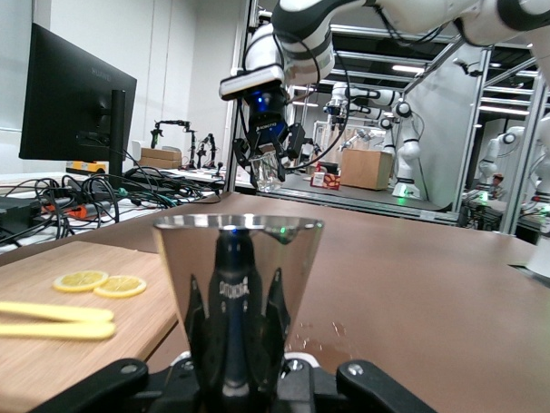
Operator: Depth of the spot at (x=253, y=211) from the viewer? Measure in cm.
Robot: 119.7 cm
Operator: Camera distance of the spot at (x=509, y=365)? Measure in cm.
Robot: 39.1 cm
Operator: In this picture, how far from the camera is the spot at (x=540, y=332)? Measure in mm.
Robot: 491 mm
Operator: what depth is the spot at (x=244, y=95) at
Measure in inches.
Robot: 23.8 in
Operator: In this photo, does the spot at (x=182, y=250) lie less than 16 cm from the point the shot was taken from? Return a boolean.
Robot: true
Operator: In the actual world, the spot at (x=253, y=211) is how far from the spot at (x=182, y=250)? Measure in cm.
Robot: 111.9 cm
